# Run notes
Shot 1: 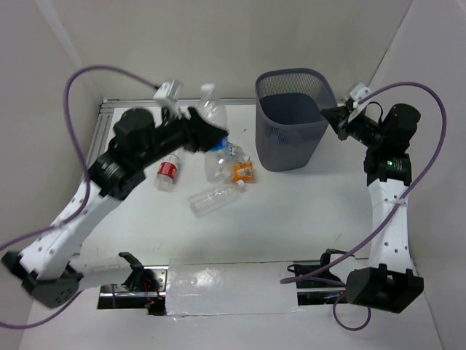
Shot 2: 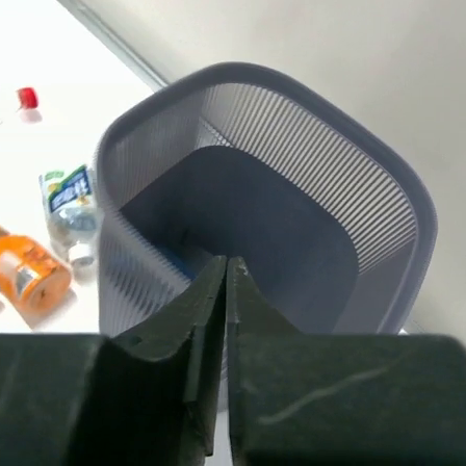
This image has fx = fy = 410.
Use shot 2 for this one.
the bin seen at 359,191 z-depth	413 mm
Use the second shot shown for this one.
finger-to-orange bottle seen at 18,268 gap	369 mm
